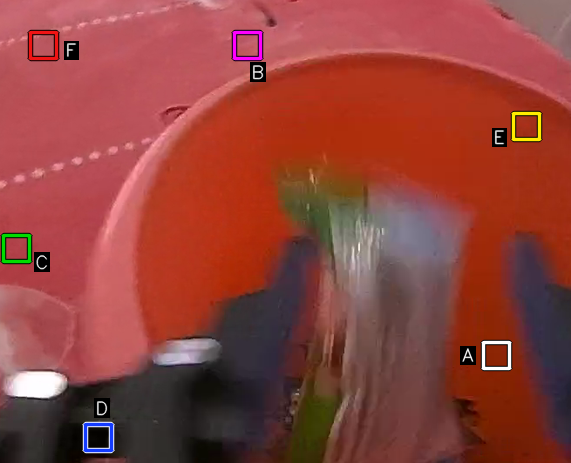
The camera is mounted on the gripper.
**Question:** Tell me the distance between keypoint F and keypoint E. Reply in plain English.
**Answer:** Roughly 51.9 cm in a straight line.

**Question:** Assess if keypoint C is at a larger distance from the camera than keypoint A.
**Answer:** yes

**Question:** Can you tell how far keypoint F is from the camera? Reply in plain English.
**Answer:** Looks like 53.4 cm.

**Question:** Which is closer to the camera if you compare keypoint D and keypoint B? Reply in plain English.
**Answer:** Looks like keypoint D.

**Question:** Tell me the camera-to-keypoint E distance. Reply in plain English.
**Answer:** It's 22.7 cm away.

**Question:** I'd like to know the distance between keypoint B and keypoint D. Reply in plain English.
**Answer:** They're about 56.3 cm apart.

